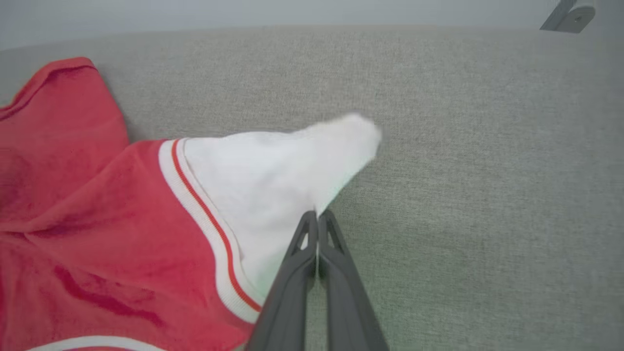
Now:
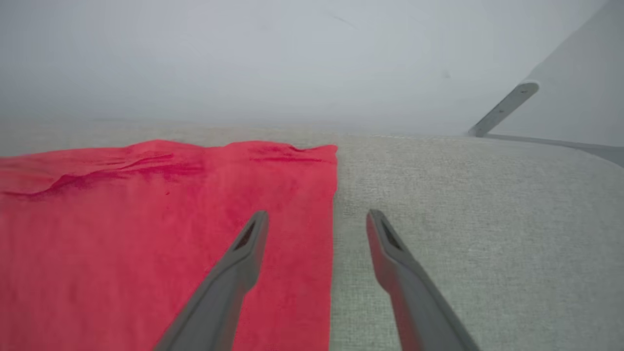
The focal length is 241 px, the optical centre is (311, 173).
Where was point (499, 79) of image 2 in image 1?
out of view
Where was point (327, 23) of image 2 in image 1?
out of view
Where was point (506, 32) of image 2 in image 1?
out of view
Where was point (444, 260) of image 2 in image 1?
[493, 92]
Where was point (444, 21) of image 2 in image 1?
out of view
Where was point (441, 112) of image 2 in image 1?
[492, 11]
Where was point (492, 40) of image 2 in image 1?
out of view
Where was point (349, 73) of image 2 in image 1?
out of view
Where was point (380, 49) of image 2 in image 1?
out of view
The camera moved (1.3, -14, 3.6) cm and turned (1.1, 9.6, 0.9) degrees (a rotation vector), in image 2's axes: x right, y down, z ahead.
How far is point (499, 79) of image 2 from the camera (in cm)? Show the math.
Same point in image 1: out of view, so can't triangulate
Estimated depth ~ 27.9 cm
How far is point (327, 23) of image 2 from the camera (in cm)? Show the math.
Same point in image 1: out of view, so can't triangulate
Estimated depth ~ 22.0 cm
